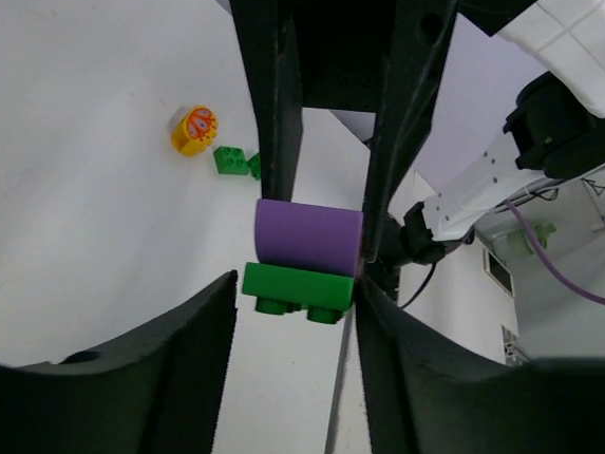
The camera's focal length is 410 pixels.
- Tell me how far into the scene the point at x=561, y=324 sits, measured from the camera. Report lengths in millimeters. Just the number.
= 1363
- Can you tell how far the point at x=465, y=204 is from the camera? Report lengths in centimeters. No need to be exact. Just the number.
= 53
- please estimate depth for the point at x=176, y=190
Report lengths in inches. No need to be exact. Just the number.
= 19
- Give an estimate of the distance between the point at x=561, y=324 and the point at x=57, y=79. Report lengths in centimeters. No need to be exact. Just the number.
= 154
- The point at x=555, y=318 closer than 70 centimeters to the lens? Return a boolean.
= false
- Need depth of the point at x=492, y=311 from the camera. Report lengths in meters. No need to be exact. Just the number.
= 0.98
